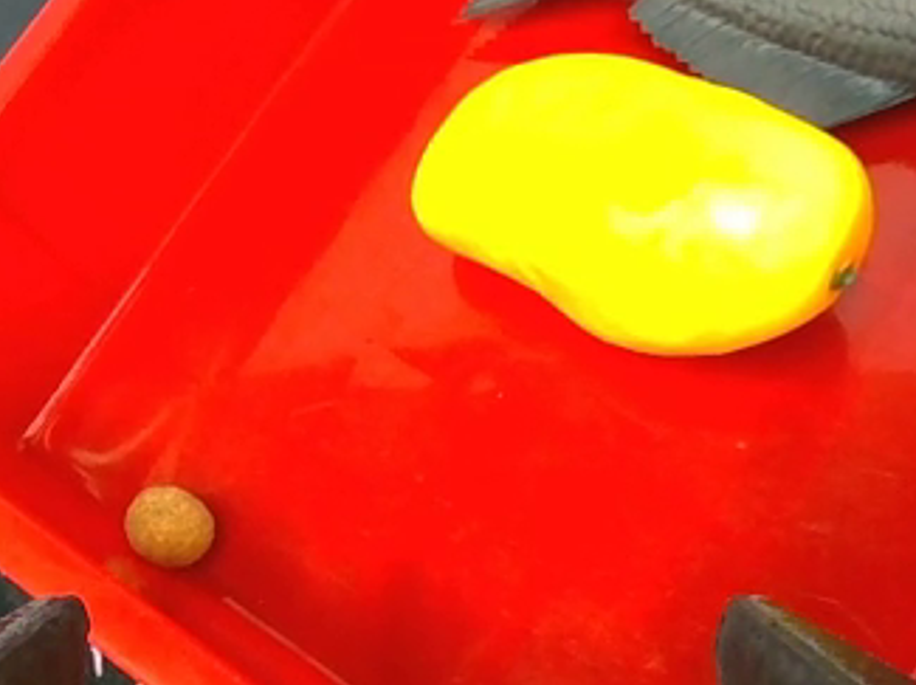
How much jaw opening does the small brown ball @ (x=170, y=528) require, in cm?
2.4 cm
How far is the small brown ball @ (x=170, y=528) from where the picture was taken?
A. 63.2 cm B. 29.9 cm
B. 29.9 cm
